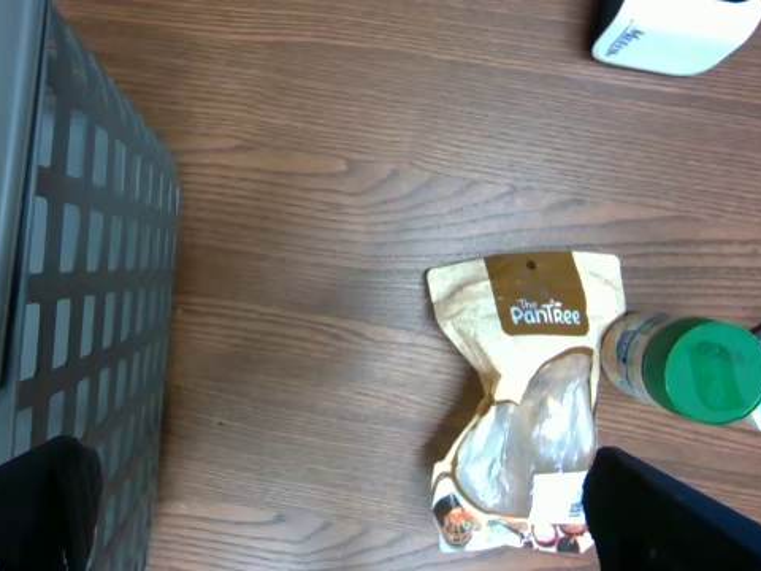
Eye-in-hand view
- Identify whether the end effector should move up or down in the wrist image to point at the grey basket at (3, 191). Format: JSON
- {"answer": "up"}
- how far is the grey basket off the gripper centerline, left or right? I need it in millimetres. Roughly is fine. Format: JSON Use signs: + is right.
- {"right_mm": -85}
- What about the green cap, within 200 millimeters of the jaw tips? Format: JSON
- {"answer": false}
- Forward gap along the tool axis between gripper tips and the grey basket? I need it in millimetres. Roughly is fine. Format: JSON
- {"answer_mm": 58}
